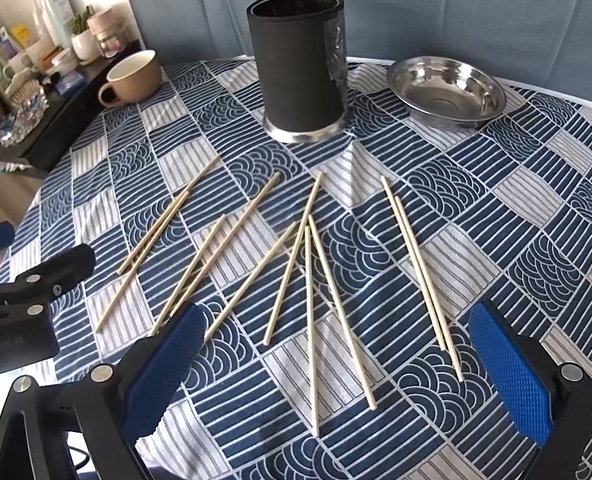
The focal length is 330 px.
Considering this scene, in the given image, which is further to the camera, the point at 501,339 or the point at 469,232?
the point at 469,232

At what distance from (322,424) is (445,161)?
305 mm

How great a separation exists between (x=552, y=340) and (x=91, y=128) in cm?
72.5

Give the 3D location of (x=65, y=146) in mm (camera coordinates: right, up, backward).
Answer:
(-412, 150, -459)

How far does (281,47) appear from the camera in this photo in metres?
0.290

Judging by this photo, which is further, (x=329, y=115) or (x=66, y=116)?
(x=66, y=116)

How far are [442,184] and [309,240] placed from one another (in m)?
0.160

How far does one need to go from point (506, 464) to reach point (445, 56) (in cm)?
54.1

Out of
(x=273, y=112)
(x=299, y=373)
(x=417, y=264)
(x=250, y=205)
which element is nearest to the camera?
(x=299, y=373)

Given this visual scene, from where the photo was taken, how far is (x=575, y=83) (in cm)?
35.4

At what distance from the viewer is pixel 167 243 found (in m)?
0.334

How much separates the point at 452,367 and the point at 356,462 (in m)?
0.109

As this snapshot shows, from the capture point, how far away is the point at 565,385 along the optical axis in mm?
57

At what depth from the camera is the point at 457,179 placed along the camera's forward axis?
331 mm

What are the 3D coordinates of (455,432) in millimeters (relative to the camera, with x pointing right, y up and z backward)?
(119, -156, -204)

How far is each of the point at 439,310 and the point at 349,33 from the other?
43.2cm

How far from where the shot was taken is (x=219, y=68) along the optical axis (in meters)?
0.521

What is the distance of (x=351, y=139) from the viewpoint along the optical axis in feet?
1.232

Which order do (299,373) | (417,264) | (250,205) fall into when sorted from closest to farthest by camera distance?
(299,373)
(417,264)
(250,205)

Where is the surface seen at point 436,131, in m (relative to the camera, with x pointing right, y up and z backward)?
(0.176, 0.135, -0.371)

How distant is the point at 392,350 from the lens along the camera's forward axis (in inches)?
9.81

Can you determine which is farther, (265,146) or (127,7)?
(127,7)

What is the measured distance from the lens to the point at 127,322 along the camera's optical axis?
291 mm
